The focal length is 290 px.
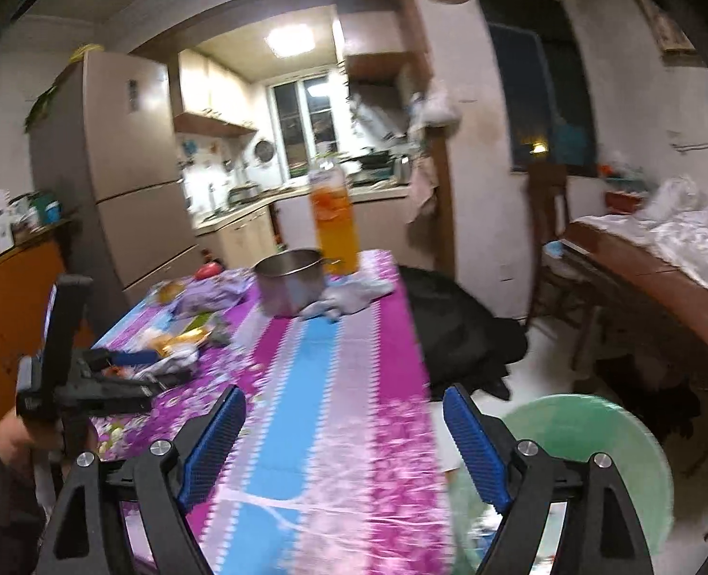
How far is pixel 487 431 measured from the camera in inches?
3.20

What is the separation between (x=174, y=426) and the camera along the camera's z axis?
0.29 metres

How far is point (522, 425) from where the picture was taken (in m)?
0.26

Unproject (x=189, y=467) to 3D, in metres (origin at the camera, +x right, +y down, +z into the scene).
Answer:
(-0.048, 0.052, 0.063)

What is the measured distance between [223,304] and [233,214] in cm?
166.2

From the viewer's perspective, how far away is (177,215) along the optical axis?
118.0 centimetres

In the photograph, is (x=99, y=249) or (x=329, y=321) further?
(x=99, y=249)

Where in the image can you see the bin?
(598, 441)

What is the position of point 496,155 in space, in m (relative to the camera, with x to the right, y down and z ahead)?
(0.732, -0.689, 1.270)

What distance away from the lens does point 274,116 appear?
3.12 m

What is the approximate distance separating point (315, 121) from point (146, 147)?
2.74 metres

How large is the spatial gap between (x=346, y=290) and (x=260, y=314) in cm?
18.3

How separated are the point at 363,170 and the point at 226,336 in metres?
2.04

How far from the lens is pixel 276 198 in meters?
2.96

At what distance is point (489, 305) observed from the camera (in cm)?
160.0

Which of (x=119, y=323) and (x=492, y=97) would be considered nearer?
(x=119, y=323)

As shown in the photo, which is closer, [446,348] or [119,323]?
[119,323]

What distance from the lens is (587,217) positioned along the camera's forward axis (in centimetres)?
84.7
